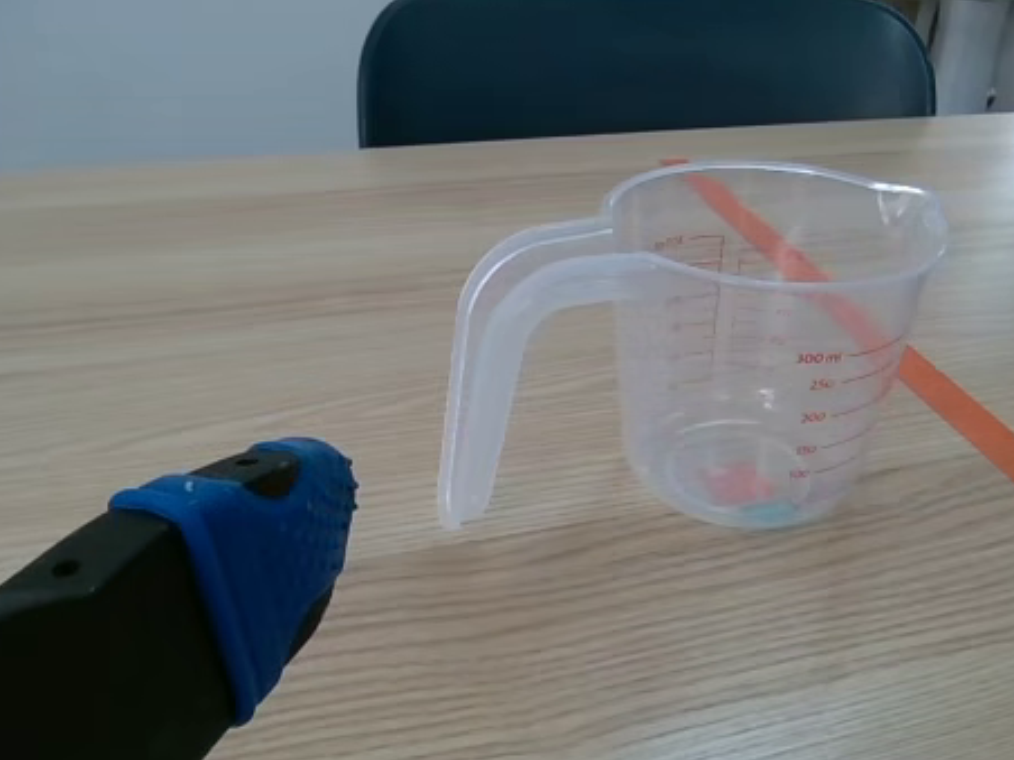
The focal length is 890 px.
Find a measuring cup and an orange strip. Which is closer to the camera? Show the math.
Measuring cup: at (734, 400), depth ≈ 23.5 cm
Orange strip: at (983, 431), depth ≈ 32.1 cm
Depths: 23.5 < 32.1
Closer to the camera: measuring cup
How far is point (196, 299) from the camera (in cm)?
38.5
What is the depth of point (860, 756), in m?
0.208
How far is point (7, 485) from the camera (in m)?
0.278
